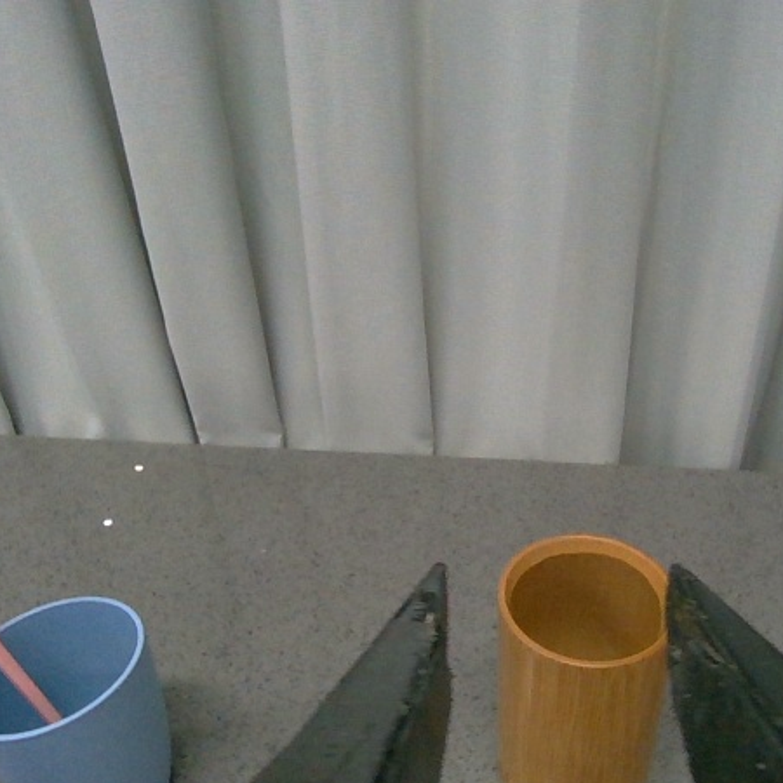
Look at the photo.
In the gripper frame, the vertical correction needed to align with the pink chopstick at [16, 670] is 168 millimetres down.
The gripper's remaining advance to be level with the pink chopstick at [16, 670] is 125 millimetres.
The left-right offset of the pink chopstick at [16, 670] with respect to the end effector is 210 millimetres left.
